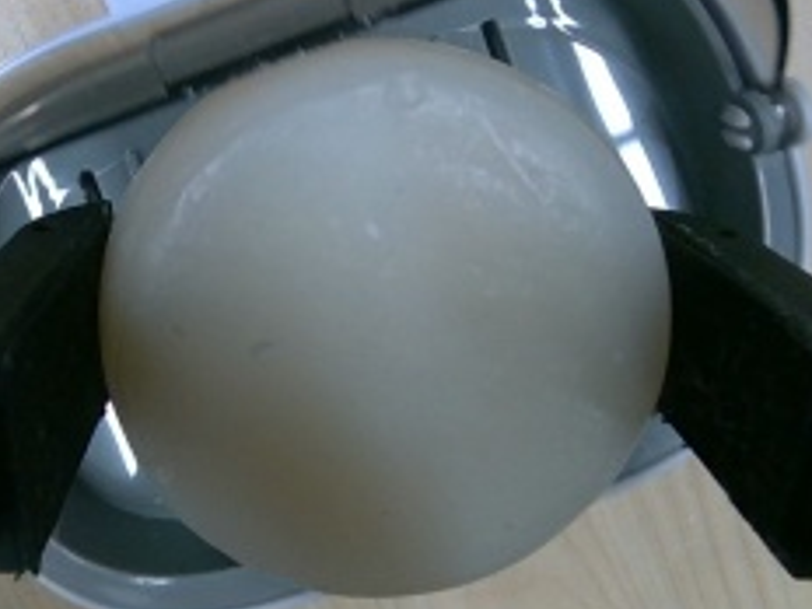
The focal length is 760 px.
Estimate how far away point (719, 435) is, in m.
0.08
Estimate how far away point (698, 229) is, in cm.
9.0
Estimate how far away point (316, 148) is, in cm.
7.6
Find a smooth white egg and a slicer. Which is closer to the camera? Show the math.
Smooth white egg: at (379, 313), depth ≈ 7.8 cm
Slicer: at (684, 117), depth ≈ 13.5 cm
Compare the depths: 7.8 < 13.5
Closer to the camera: smooth white egg
